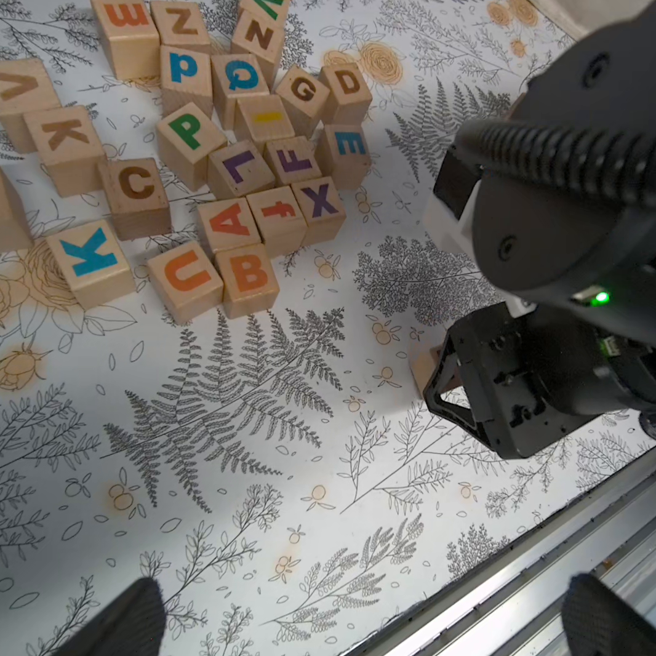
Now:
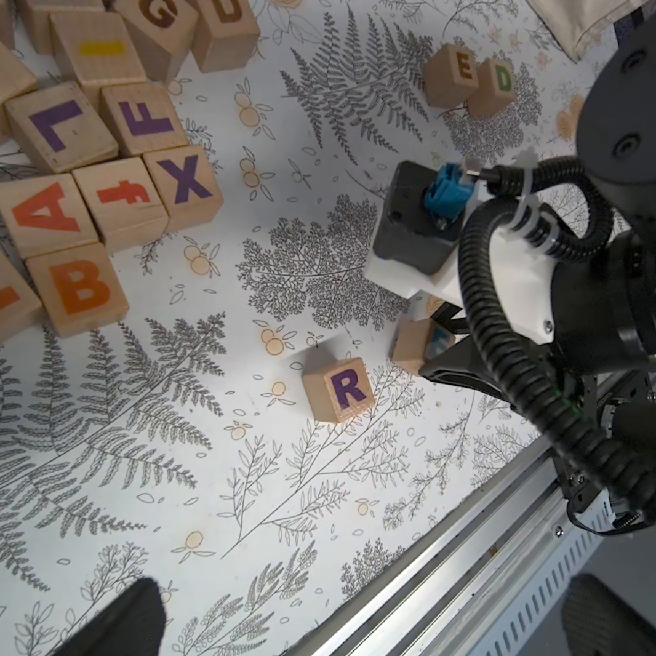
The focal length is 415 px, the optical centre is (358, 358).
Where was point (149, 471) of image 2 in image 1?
[286, 428]
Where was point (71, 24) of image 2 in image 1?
[249, 104]
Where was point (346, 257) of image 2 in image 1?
[441, 267]
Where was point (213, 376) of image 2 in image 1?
[334, 357]
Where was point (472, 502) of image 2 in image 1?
[579, 507]
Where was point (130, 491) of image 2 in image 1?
[271, 442]
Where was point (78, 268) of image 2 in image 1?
[247, 259]
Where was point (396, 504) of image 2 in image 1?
[498, 494]
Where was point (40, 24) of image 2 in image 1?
[230, 107]
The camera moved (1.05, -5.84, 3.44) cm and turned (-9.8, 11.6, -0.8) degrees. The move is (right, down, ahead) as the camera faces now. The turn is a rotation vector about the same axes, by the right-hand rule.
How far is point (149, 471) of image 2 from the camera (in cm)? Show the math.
Match in image 1: (286, 428)
Lens distortion: small, but non-square pixels can throw off triangulation
Estimated depth ~ 21.4 cm
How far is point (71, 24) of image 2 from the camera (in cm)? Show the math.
Match in image 1: (249, 104)
Lens distortion: small, but non-square pixels can throw off triangulation
Estimated depth ~ 18.4 cm
